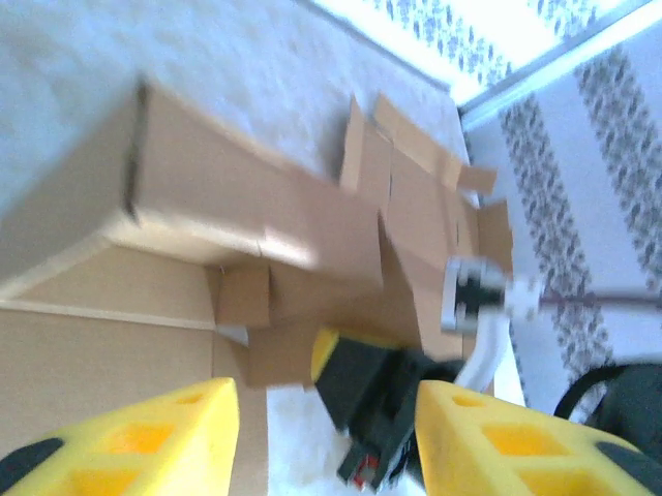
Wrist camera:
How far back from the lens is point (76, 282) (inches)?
10.4 in
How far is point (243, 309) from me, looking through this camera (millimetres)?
311 mm
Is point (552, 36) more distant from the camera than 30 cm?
Yes
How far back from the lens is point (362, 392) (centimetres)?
22.8 cm
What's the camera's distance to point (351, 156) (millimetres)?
463 mm
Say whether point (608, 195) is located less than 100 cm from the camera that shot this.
Yes
